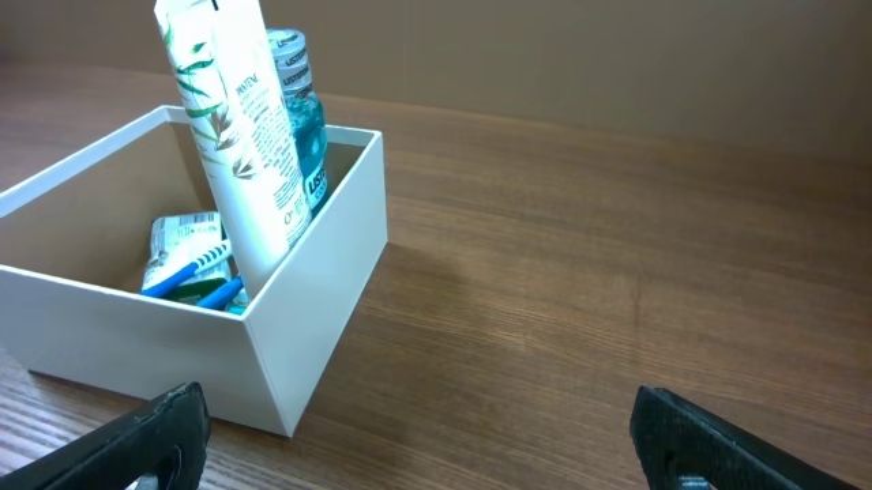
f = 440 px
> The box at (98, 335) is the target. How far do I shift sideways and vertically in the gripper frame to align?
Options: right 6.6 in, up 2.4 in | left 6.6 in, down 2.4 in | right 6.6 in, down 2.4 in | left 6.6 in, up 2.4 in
left 6.6 in, down 2.4 in
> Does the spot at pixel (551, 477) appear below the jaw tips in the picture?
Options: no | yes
yes
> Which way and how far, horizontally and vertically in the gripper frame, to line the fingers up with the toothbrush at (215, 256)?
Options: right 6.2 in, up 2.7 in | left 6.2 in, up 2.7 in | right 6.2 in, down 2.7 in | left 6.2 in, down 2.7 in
left 6.2 in, down 2.7 in
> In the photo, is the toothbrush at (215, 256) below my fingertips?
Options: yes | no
no
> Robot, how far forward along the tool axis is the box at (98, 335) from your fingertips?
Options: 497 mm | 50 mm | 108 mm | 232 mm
108 mm
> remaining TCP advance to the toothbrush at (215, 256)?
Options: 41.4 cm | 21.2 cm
21.2 cm
